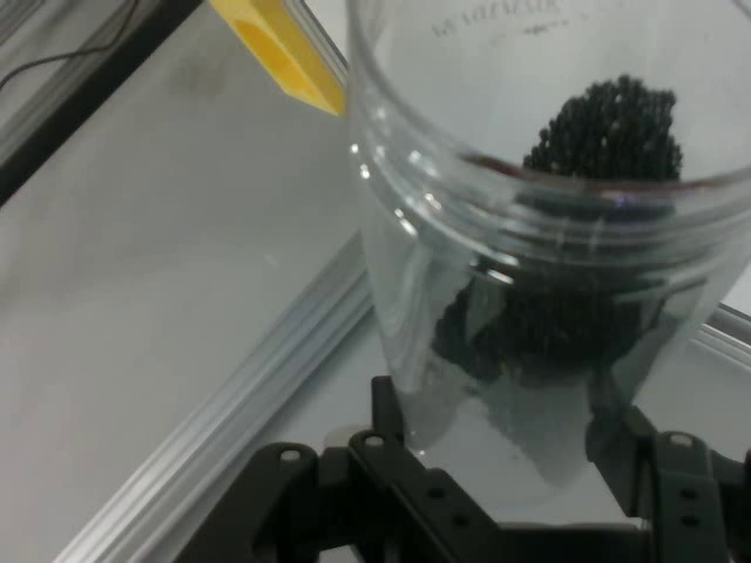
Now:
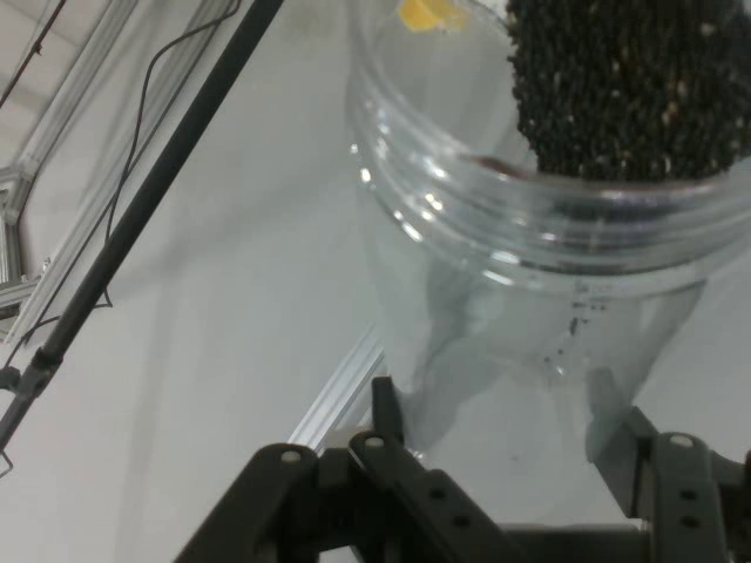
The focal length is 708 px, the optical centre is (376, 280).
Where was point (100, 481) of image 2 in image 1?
out of view
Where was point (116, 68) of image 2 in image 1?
out of view
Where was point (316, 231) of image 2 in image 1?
[165, 288]
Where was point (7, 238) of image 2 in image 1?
out of view
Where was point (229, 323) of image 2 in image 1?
[48, 375]
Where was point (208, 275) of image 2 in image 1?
[34, 319]
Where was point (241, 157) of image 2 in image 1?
[97, 200]
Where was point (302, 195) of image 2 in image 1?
[157, 248]
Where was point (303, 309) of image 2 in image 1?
[136, 369]
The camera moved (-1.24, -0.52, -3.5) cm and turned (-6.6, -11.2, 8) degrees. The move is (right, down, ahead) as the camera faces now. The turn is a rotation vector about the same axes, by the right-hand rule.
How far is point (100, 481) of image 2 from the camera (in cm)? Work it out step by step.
Same point in image 1: out of view, so can't triangulate
Estimated depth: about 136.4 cm
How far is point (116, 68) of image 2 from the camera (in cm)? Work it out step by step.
Same point in image 1: out of view, so can't triangulate
Estimated depth: about 235.4 cm
